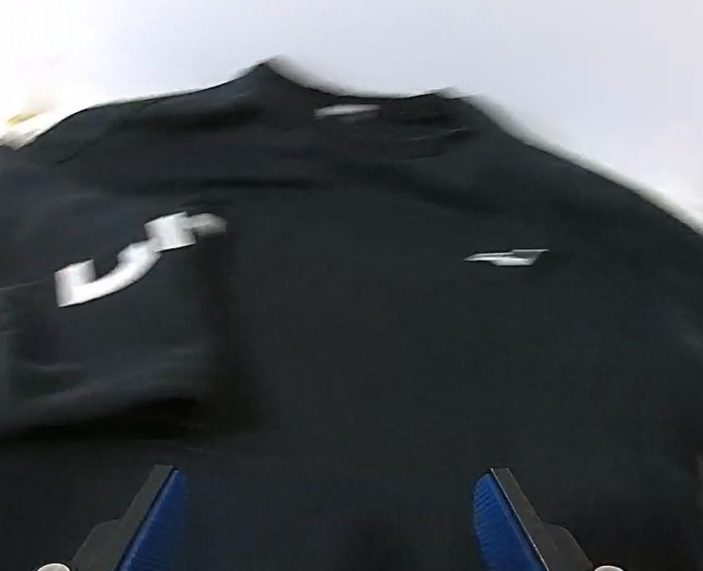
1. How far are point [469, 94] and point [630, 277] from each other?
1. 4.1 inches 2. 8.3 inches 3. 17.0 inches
2
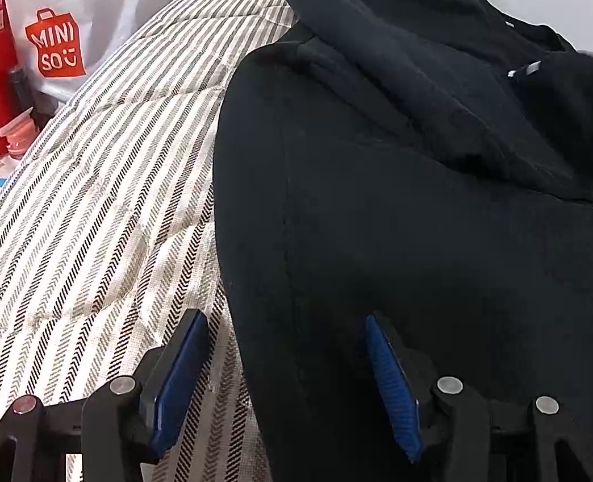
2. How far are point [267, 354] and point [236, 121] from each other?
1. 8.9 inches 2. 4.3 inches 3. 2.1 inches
2
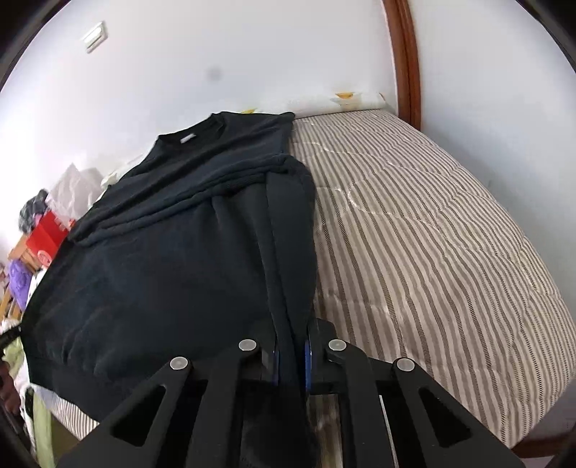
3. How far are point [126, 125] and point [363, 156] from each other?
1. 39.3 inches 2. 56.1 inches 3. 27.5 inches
3
